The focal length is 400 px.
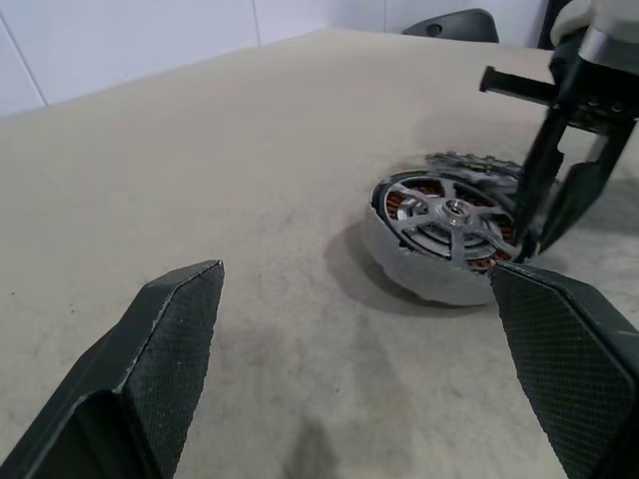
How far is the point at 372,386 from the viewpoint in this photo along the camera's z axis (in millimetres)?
181

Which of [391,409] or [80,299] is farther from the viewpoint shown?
[80,299]

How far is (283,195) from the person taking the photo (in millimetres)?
322

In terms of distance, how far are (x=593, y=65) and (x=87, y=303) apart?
30.6cm

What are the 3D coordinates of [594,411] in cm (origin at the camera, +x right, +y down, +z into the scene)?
(4.5, 2.8, 6.3)

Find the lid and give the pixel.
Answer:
(469, 162)

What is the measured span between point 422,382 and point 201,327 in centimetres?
12.7

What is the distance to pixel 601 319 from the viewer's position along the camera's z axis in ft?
0.218

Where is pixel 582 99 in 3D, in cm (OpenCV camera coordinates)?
(13.1, -7.2, 19.3)

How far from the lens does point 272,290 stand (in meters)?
0.236

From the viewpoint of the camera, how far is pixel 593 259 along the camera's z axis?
23.6cm

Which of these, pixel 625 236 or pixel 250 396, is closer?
pixel 250 396

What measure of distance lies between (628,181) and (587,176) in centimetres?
14.3

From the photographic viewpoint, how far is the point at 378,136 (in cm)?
39.6

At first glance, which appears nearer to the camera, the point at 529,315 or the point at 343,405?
the point at 529,315

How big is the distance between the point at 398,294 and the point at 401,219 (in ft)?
0.144

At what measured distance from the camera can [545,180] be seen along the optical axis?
20.9cm

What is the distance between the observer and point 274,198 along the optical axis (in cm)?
31.9
